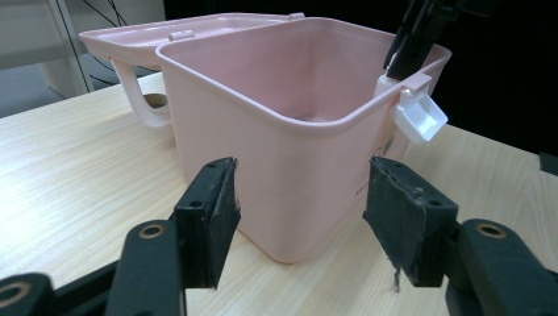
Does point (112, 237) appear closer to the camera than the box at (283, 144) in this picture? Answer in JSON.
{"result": false}
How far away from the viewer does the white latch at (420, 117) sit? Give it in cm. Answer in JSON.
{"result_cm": 18.9}
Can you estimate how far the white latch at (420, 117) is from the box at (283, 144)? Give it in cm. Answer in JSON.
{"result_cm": 10.4}
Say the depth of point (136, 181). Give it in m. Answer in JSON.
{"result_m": 0.276}
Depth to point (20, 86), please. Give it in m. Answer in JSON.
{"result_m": 1.655}
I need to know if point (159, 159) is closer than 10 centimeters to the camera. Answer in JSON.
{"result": false}
